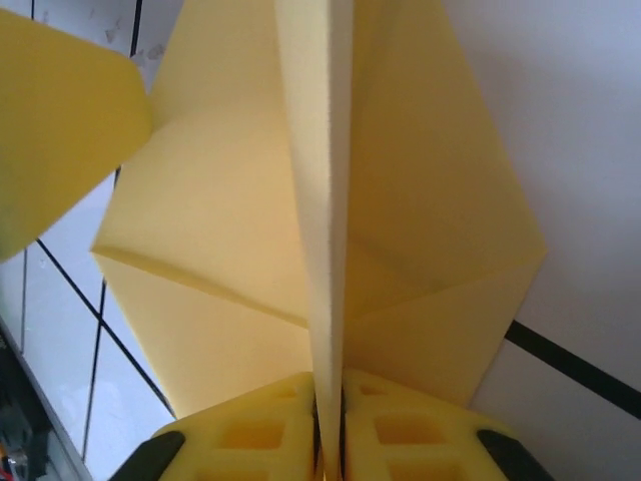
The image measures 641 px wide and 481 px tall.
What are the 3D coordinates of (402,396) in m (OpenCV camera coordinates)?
(0.015, 0.028, 0.074)

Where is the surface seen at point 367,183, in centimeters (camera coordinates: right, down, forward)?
(1.0, -1.3, 8.3)

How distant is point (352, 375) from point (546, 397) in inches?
1.44

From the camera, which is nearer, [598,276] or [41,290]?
[598,276]

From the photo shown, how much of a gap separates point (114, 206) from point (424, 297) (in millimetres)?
82

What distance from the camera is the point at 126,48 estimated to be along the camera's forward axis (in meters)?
0.143

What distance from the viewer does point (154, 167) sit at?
3.91 inches

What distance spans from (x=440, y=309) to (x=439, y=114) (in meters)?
0.038

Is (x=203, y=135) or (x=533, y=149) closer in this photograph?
(x=533, y=149)

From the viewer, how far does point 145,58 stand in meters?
0.136

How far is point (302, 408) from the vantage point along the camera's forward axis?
0.071 meters

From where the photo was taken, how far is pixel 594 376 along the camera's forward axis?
0.065 meters

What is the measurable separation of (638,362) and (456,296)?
0.029 meters

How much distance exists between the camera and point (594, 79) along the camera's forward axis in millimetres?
61

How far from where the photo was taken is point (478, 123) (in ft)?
0.235

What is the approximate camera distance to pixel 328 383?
68mm

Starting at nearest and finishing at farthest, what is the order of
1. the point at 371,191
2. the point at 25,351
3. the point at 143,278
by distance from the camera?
the point at 371,191
the point at 143,278
the point at 25,351
